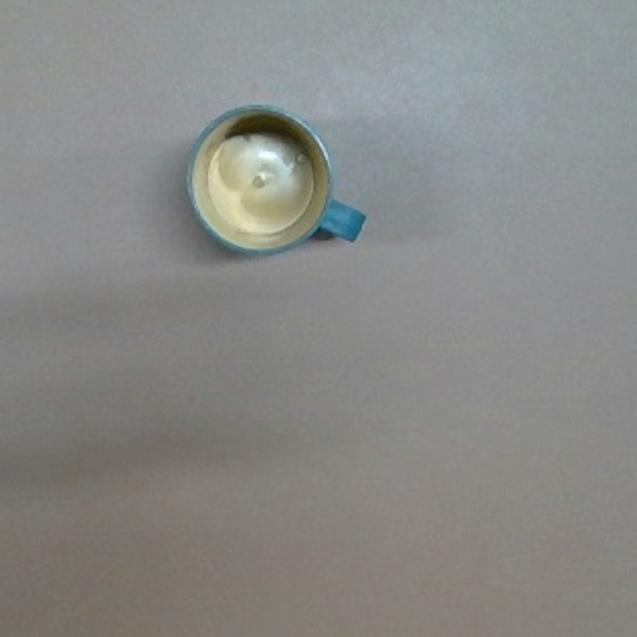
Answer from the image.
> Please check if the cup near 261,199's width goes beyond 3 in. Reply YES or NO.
YES
